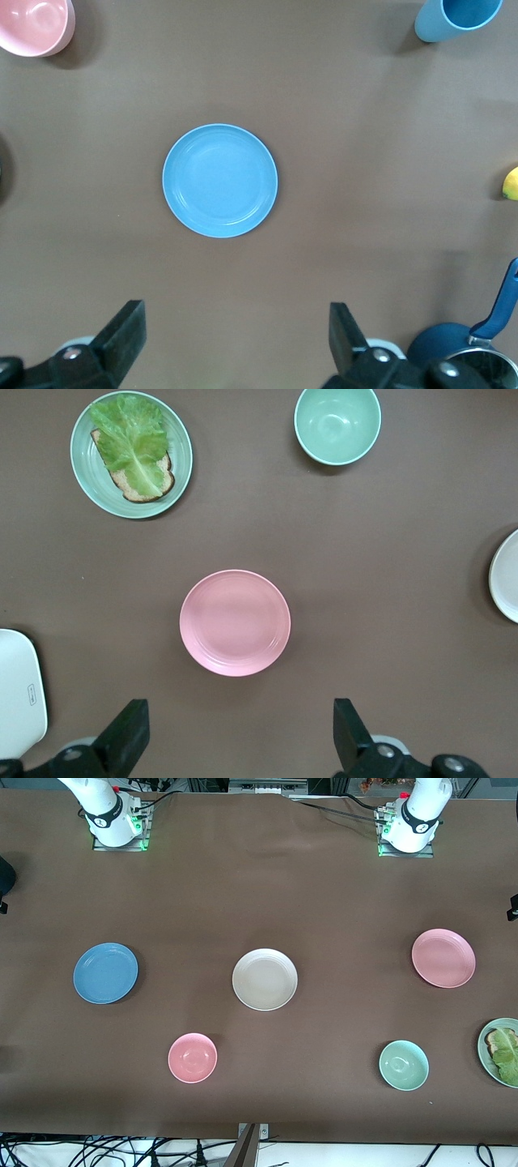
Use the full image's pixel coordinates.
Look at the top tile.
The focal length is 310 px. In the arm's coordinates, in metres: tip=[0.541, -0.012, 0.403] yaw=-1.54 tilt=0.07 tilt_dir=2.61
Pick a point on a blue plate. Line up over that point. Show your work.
Blue plate: at (220, 180)
Going straight down, the gripper lands at: (261, 190)
Gap right in the picture: about -0.071 m
Gap up in the picture: about 0.018 m
Picture right, in the arm's axes = (cos(yaw), sin(yaw)) = (cos(-1.54), sin(-1.54)) = (0.031, -1.000)
Picture up, in the arm's axes = (-sin(yaw), cos(yaw)) = (1.000, 0.031)
Move = gap right * picture right + gap up * picture up = -0.071 * (0.031, -1.000) + 0.018 * (1.000, 0.031) = (0.016, 0.072) m
New position = tip + move = (0.541, -0.012) + (0.016, 0.072) = (0.557, 0.060) m
Distance to move = sqrt(0.016^2 + 0.072^2) = 0.074 m
Lined up to begin with (within 0.02 m)? 0.074 >= 0.02, so no
